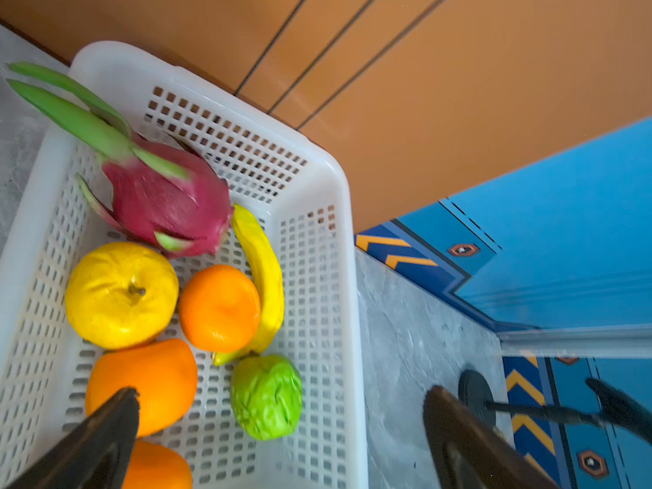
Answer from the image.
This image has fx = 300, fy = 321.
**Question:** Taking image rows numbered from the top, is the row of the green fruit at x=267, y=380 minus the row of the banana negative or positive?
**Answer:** positive

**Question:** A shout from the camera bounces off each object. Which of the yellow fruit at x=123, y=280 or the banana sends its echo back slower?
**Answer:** the banana

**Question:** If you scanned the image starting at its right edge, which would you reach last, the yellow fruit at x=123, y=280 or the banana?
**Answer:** the yellow fruit

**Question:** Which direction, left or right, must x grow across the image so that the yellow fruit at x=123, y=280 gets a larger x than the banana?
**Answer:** left

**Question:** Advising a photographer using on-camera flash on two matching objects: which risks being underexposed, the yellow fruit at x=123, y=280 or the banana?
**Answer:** the banana

